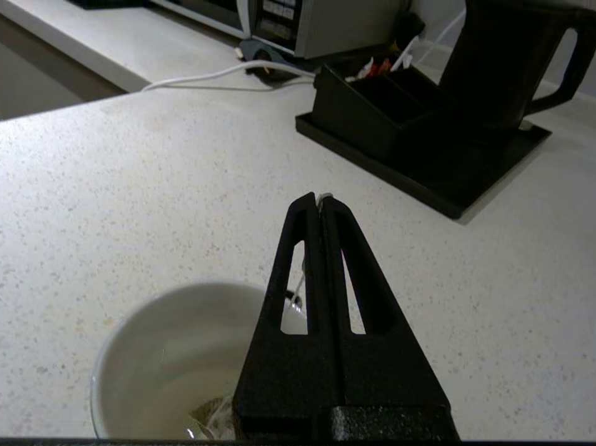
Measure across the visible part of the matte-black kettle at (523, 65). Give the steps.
Real size ≈ 18.2 cm
Opposite edges: (456, 44), (579, 84)
Size in pixels = √((579 - 456)² + (84 - 44)²) = 129 px
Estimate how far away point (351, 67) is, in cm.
52.0
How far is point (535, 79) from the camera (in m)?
0.554
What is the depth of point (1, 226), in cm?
32.4
